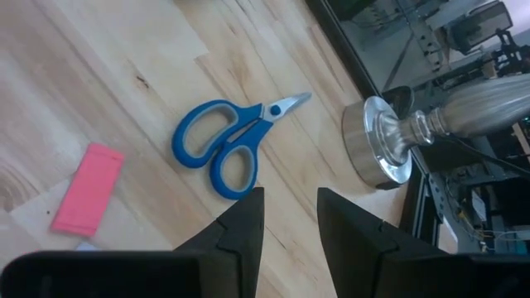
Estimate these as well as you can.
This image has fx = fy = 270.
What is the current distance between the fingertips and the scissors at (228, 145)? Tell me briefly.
Estimated at 10.7 cm.

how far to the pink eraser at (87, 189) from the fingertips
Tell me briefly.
The gap is 11.1 cm.

